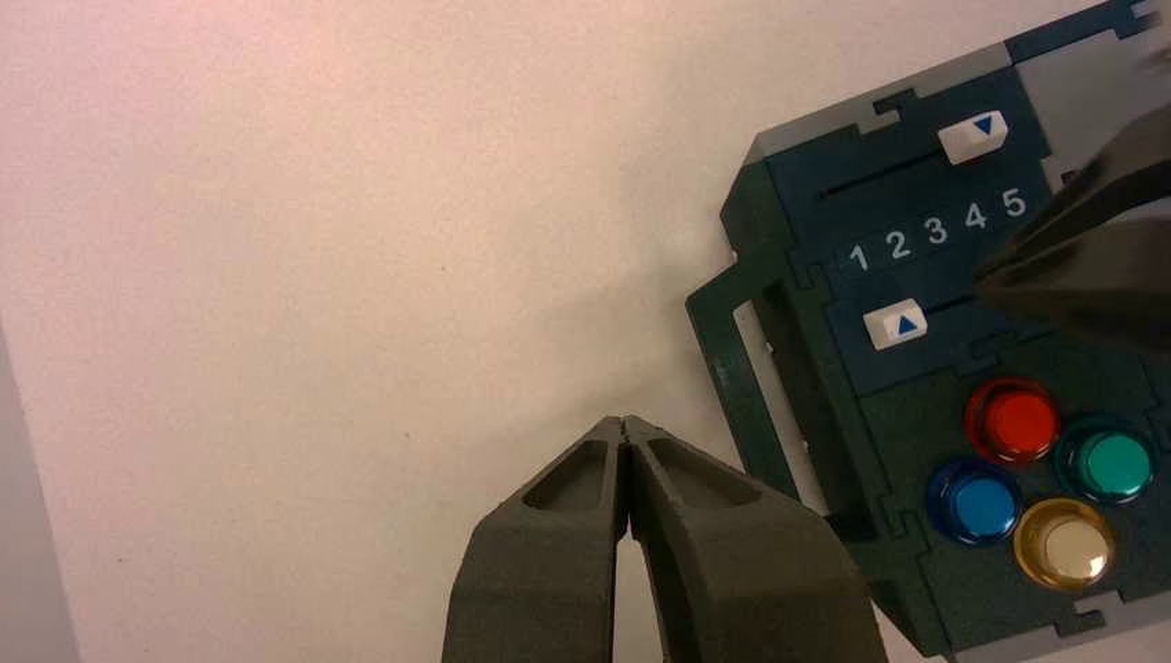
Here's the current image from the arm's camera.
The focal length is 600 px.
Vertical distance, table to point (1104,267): 0.166 m
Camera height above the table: 0.321 m
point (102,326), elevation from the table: 0.000 m
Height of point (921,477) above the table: 0.085 m
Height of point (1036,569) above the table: 0.090 m
